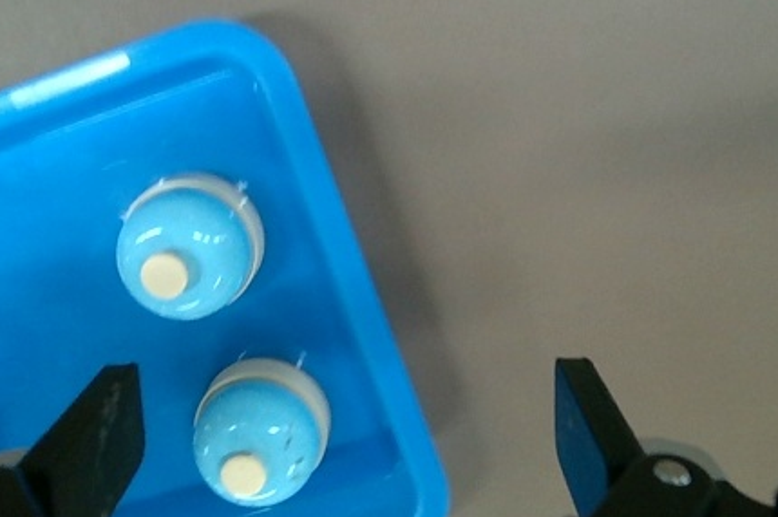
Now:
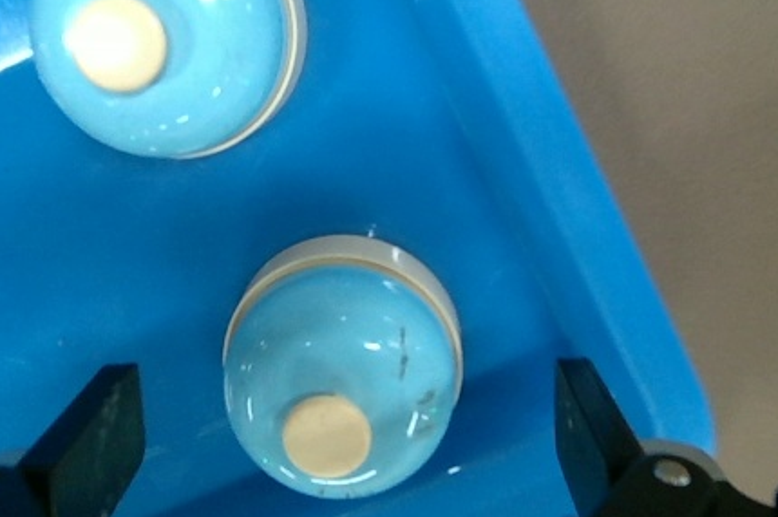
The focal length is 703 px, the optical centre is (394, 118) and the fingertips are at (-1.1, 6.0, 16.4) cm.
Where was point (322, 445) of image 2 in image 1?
[240, 478]
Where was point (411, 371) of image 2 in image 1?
[292, 446]
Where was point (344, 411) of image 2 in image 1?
[254, 462]
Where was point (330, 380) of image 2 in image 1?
[249, 446]
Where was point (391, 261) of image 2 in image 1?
[293, 380]
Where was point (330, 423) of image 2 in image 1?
[246, 468]
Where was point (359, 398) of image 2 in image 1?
[262, 457]
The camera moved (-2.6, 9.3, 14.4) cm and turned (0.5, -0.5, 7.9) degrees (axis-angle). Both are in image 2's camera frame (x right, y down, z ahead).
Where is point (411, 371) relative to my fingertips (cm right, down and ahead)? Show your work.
In image 1: (292, 446)
Lens distortion: small
With the camera's turn undone = (292, 446) rotated by (-0.5, 0.5, -7.9) degrees = (344, 464)
Disparity in y = 464 - 371 = 93 px
Pixels from centre = 464 - 118 = 346 px
Depth = (focal length * move down - pixels from centre * move ahead) / disparity = (703 * 9.3 - 346 * 14.4) / 93 = (6537.9 - 4982.4) / 93 = 1555.5 / 93 = 16.7 cm
Right of the camera = (x - centre x) * depth / focal length = (411 - 394) * 16.7 / 703 = 0.4 cm
Down from the camera = (y - centre y) * depth / focal length = (371 - 118) * 16.7 / 703 = 6.0 cm
Offset = (right, down, depth) - fingertips = (0.4, 6.0, 16.7) - (-1.1, 6.0, 16.4) = (1.5, 0.0, 0.3) cm
Between the fingers? yes
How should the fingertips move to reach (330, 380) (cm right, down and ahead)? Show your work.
In image 1: (249, 446)
Lens distortion: small
With the camera's turn undone = (249, 446) rotated by (-0.5, 0.5, -7.9) degrees = (302, 469)
Disparity in y = 469 - 380 = 89 px
Pixels from centre = 469 - 118 = 351 px
Depth = (focal length * move down - pixels from centre * move ahead) / disparity = (703 * 9.3 - 351 * 14.4) / 89 = (6537.9 - 5054.4) / 89 = 1483.5 / 89 = 16.7 cm
Right of the camera = (x - centre x) * depth / focal length = (330 - 394) * 16.7 / 703 = -1.5 cm
Down from the camera = (y - centre y) * depth / focal length = (380 - 118) * 16.7 / 703 = 6.2 cm
Offset = (right, down, depth) - fingertips = (-1.5, 6.2, 16.7) - (-1.1, 6.0, 16.4) = (-0.4, 0.2, 0.3) cm
Between the fingers? yes
